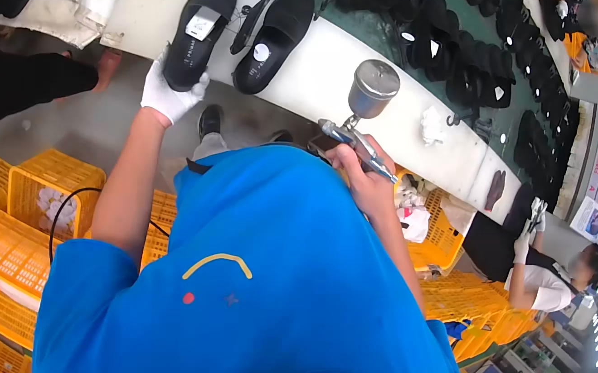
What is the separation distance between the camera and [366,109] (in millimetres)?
338

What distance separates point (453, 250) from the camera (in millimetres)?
1223

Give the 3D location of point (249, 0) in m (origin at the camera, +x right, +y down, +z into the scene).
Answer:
(-0.098, -0.385, 0.475)

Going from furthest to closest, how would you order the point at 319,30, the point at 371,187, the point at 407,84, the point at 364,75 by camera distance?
the point at 407,84 → the point at 319,30 → the point at 371,187 → the point at 364,75

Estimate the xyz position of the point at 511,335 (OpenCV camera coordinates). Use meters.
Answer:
(2.186, 1.502, 1.883)

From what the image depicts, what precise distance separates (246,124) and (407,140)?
2.646 feet

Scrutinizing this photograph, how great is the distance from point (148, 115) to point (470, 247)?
144.0cm

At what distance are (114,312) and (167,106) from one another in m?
0.357

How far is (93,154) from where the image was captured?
4.091ft

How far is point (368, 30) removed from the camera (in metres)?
0.643

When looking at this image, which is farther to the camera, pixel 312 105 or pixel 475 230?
pixel 475 230

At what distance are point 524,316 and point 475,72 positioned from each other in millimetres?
2706

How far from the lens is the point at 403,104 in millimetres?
701

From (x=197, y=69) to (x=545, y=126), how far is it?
1614 mm

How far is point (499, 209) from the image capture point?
99.1 cm

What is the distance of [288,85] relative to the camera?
583 millimetres

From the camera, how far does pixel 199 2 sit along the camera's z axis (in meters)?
0.397

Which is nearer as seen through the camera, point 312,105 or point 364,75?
point 364,75

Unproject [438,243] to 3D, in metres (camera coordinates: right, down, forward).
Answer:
(0.743, 0.302, 1.323)

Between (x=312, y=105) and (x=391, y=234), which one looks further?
(x=312, y=105)

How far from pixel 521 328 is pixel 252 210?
10.836 ft

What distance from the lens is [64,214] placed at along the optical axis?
3.196ft

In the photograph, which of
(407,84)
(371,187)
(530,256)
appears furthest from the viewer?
(530,256)
